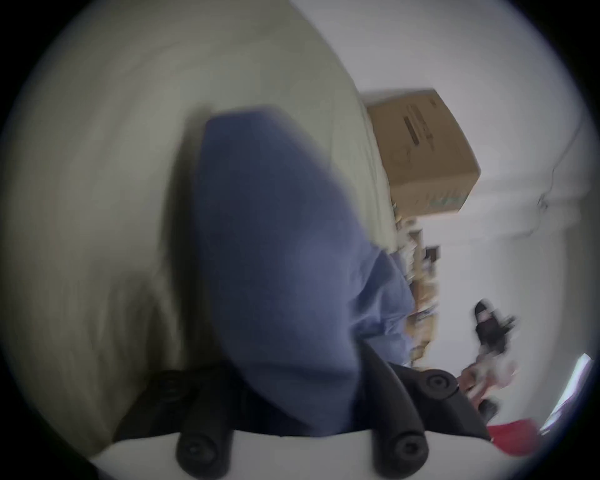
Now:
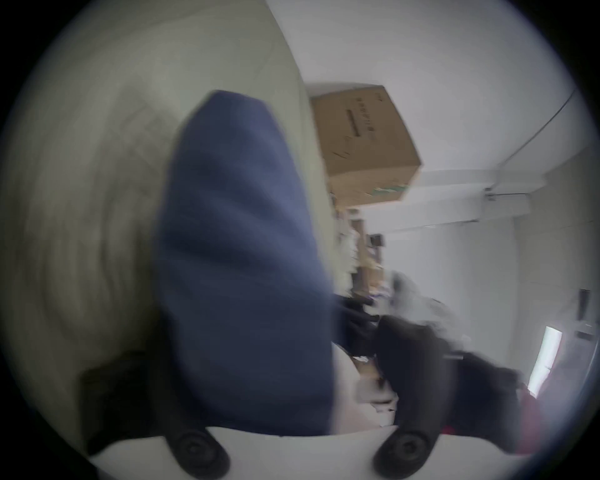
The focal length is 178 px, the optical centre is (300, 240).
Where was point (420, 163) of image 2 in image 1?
[478, 171]
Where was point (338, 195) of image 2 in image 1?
[400, 205]
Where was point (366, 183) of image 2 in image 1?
[427, 193]
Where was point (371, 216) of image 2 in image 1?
[430, 227]
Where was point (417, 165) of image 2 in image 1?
[476, 173]
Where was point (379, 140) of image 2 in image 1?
[438, 148]
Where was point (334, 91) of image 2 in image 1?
[388, 99]
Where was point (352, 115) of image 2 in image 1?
[409, 123]
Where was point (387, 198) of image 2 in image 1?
[447, 208]
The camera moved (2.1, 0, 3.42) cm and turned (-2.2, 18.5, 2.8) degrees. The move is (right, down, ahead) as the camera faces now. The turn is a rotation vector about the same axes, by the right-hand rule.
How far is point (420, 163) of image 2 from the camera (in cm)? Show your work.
In image 1: (478, 171)
Lens distortion: too large to triangulate
Estimated depth ≈ 66.6 cm
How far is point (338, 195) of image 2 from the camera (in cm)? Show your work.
In image 1: (400, 205)
Lens distortion: too large to triangulate
Estimated depth ≈ 100.4 cm
